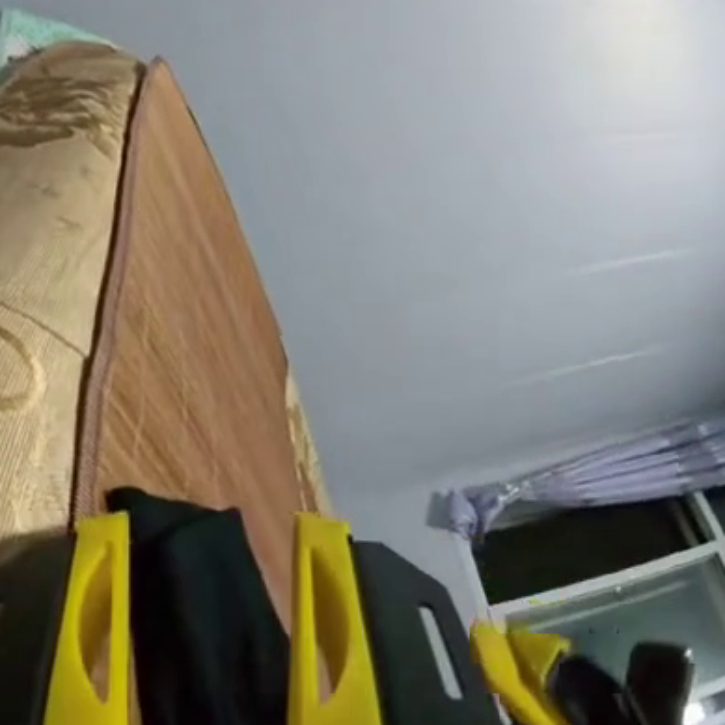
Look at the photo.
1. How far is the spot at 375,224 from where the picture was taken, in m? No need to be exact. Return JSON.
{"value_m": 2.15}
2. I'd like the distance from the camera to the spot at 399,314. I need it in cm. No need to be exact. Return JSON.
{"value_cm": 249}
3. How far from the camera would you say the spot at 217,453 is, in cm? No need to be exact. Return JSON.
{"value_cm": 51}
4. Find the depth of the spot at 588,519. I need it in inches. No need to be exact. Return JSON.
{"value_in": 131}
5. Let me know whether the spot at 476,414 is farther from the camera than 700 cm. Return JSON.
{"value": false}
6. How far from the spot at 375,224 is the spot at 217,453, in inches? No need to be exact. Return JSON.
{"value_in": 70}
